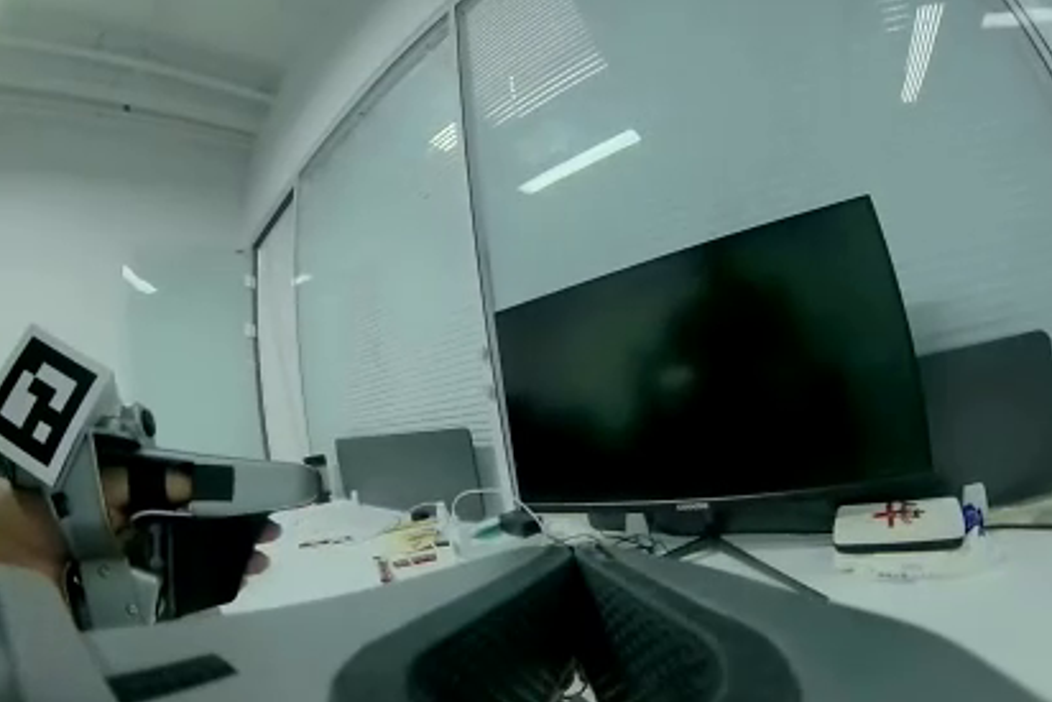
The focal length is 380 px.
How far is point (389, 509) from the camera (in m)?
1.13
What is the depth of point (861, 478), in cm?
39.3
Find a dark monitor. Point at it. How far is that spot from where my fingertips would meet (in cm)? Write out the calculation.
Where the fingertips would meet: at (547, 538), depth ≈ 10.7 cm
Dark monitor: at (749, 363), depth ≈ 47.1 cm
Ahead = object depth − fingertip depth = 47.1 − 10.7 = 36.4 cm
Right of the fingertips ≈ 23.6 cm
Down from the fingertips ≈ -4.5 cm
Distance = √(ahead² + right² + down²) = √(36.4² + 23.6² + (-4.5)²) = 43.6 cm
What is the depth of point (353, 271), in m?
1.30
